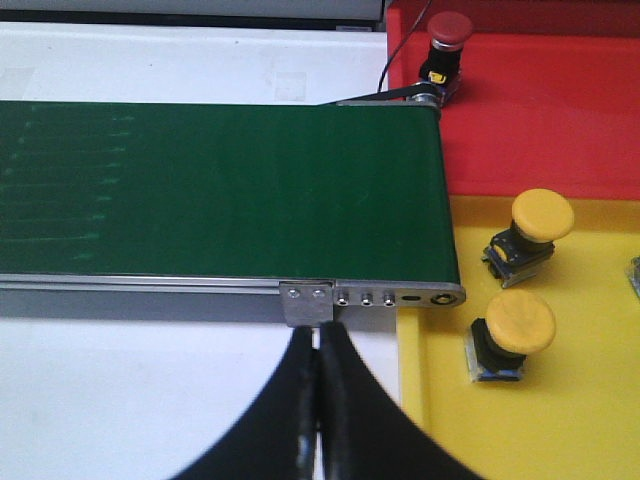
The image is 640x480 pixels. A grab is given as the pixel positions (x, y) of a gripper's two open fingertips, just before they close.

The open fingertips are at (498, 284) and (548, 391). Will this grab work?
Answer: Yes

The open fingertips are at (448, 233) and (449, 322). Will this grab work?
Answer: No

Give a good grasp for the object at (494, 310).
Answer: [[465, 305], [550, 373]]

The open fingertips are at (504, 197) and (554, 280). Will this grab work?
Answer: Yes

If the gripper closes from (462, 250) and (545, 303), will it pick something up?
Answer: No

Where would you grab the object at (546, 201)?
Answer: [[487, 215], [571, 260]]

